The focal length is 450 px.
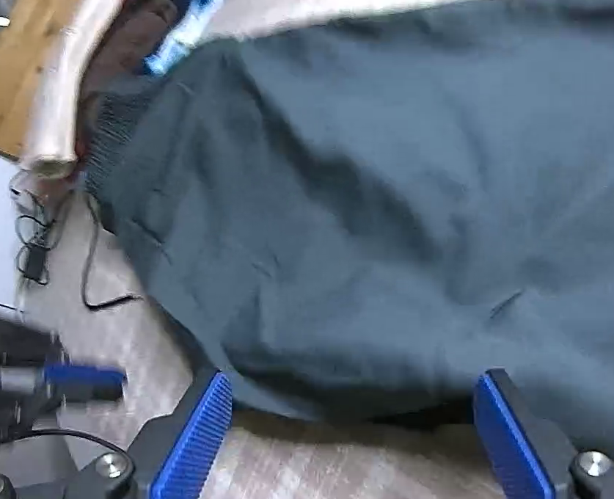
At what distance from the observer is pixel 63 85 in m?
0.462

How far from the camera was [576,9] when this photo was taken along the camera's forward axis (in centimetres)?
15.1

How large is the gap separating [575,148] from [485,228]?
4.7 cm

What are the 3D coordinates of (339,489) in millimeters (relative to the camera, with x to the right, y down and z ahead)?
(12, 100, 169)

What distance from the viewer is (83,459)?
13.67 inches

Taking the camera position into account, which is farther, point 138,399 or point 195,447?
point 138,399

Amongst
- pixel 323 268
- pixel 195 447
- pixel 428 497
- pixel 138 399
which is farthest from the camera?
pixel 138 399

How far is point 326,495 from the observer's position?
0.172m

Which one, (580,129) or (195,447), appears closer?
(195,447)

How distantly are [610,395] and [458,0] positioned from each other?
0.640 ft

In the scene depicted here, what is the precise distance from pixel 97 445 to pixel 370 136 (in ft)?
1.078

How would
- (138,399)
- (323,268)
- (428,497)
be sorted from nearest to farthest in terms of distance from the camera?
1. (428,497)
2. (323,268)
3. (138,399)

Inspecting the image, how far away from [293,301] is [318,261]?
0.022 m

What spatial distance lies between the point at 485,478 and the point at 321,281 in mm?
111

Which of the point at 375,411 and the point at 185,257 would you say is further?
the point at 185,257

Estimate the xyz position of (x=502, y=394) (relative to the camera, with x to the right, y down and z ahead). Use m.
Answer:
(0.045, 0.034, 0.095)

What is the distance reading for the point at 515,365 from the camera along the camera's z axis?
12.7cm

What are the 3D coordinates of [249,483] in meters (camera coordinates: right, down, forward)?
(-0.031, 0.116, 0.203)

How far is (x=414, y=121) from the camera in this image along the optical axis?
0.198m

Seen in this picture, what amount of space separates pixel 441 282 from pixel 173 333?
19.0cm

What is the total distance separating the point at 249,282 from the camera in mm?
236

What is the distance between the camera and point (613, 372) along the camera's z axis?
0.362ft

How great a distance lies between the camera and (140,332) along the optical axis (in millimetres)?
320
